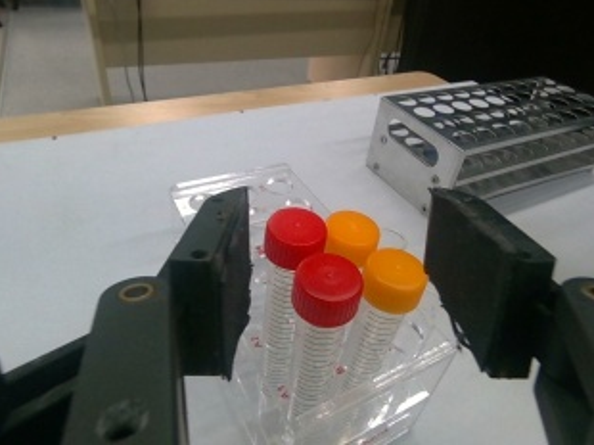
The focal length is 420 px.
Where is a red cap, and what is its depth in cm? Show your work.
Location: (326, 294)
Endpoints: (320, 326), (334, 255)
Size in pixels = sqrt((334 - 320)^2 + (326 - 255)^2) = 72 px
Real size: about 2.2 cm
Depth = focal length * real size / size in pixels = 420 * 2.2 / 72 = 12.8 cm
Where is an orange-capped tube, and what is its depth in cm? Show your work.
Location: (351, 240)
Endpoints: (326, 225), (375, 246)
Size in pixels = sqrt((375 - 326)^2 + (246 - 225)^2) = 53 px
Real size: about 1.9 cm
Depth = focal length * real size / size in pixels = 420 * 1.9 / 53 = 15.1 cm
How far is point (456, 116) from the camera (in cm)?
36.2
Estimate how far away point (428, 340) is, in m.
0.175
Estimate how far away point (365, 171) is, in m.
0.416
